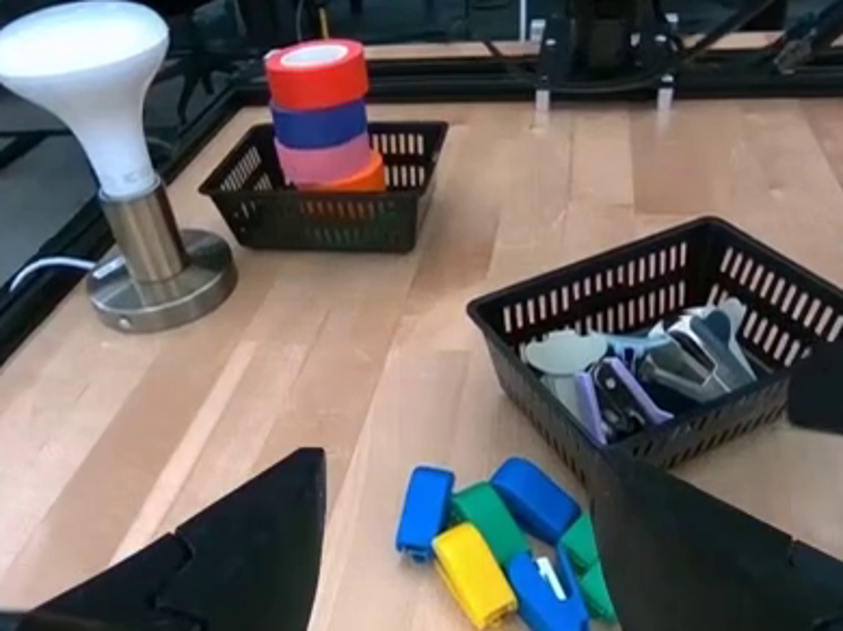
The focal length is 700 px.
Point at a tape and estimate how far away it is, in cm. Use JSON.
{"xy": [314, 70], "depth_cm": 42.0}
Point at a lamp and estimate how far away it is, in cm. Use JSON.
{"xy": [74, 57], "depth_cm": 35.4}
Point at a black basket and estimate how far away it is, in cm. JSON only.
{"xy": [699, 264], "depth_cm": 39.1}
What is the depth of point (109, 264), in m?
0.478
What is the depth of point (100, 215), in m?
0.556
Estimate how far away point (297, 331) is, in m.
0.431
